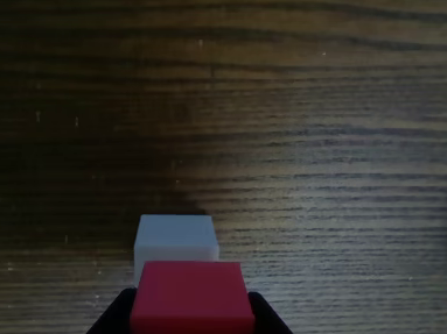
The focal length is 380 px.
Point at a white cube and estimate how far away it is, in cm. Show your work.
Location: (174, 239)
Edges: (134, 249), (218, 249)
Span in pixels = 218 - 134 = 84 px
Physical span ~ 2.6 cm
Distance = focal length * physical span / span in pixels = 380 * 2.6 / 84 = 11.8 cm
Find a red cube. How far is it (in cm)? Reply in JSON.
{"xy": [191, 315], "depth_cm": 8.0}
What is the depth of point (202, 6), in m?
0.12
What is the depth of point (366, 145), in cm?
13.6
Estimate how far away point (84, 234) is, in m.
0.14
